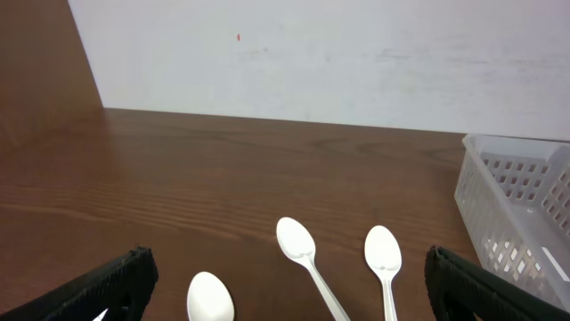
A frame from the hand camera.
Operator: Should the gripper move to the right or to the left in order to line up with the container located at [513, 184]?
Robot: right
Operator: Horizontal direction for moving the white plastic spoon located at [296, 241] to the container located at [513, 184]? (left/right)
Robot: right
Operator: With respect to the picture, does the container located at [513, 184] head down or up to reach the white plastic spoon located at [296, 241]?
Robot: down
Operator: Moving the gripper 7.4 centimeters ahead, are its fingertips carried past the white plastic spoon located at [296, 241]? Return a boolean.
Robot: False
